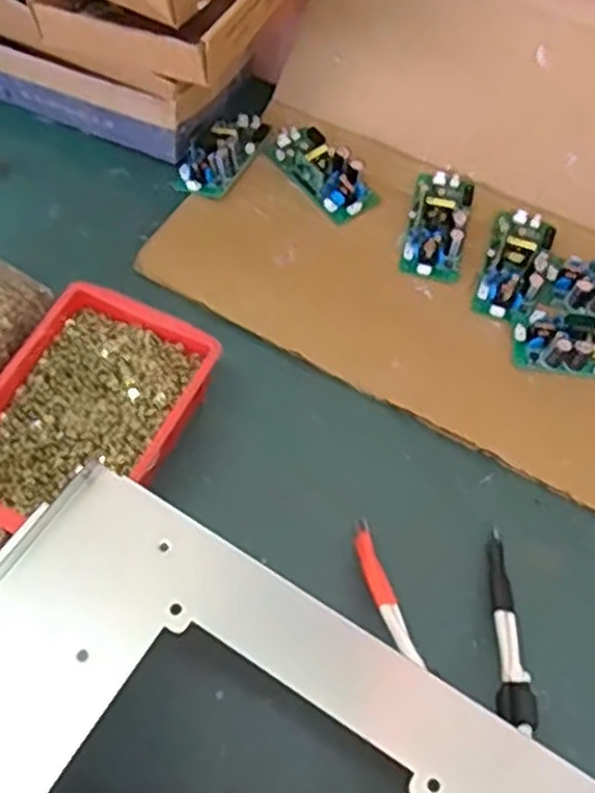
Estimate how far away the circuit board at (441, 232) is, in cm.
74.3
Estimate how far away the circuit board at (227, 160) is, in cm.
77.3
